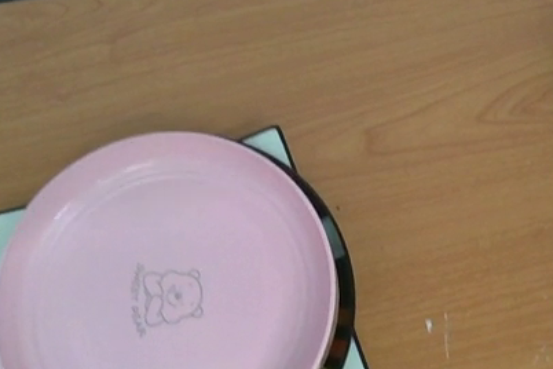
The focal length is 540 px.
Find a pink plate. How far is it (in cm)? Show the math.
Position in the image: (164, 274)
Edge pixels: (6, 249), (326, 348)
Span in the image = √((326 - 6)² + (348 - 249)²) = 335 px
Real span ≈ 19.8 cm
Distance from the camera = focal length · real span / span in the image = 540 · 19.8 / 335 = 31.9 cm
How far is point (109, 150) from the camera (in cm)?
33.6
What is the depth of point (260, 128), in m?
0.410
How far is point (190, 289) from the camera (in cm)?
33.2
